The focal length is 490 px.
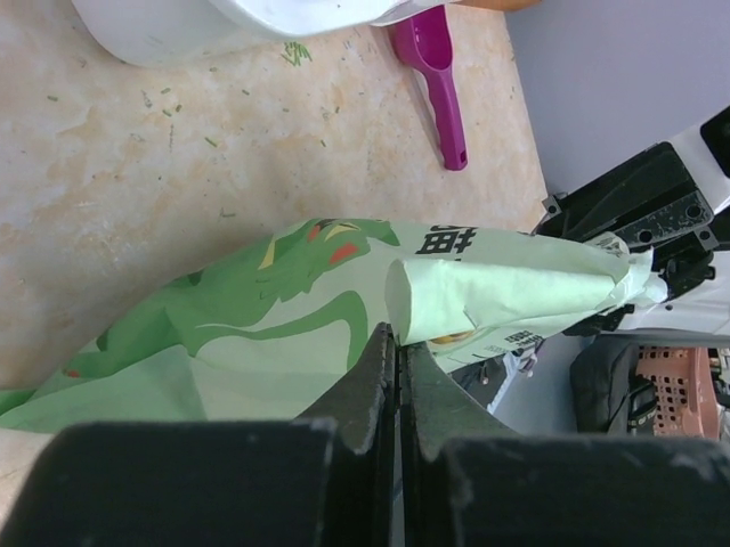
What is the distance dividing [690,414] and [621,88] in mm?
607

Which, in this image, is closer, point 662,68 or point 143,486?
point 143,486

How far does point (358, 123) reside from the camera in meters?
0.456

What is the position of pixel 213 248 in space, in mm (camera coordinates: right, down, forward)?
(-101, -16, 337)

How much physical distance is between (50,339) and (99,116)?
12.6 centimetres

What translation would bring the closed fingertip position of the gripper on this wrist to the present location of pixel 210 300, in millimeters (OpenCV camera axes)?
(-86, -6, 98)

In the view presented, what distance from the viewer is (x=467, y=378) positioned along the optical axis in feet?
1.844

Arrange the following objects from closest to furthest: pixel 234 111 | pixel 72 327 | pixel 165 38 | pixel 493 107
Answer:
pixel 165 38 → pixel 72 327 → pixel 234 111 → pixel 493 107

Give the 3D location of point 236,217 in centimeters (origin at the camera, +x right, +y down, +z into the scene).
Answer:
(-8.9, -4.0, 35.2)

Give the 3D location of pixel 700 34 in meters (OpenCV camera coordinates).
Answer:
(0.473, -0.337, 0.655)

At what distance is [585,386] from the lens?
2.596ft

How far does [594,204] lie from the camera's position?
0.327 m

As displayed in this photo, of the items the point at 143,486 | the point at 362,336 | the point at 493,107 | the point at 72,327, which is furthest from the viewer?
the point at 493,107

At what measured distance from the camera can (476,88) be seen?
63.5 cm

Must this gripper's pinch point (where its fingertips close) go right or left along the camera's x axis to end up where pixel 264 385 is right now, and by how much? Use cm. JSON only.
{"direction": "left", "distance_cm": 5.1}

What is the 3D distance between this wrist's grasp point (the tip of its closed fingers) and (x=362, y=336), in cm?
3.7

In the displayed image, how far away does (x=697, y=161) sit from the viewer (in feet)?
0.986

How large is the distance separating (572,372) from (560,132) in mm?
413

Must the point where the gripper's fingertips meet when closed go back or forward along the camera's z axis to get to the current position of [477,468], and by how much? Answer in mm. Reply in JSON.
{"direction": "back", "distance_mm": 116}

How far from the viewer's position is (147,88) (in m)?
0.309

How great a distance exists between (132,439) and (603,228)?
0.341m

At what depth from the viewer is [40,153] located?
0.265m

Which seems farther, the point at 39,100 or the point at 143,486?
the point at 39,100

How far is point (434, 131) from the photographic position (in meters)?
0.550

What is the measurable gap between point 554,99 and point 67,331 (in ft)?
2.577

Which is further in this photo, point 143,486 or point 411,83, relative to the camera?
point 411,83

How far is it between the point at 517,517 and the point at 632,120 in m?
0.876
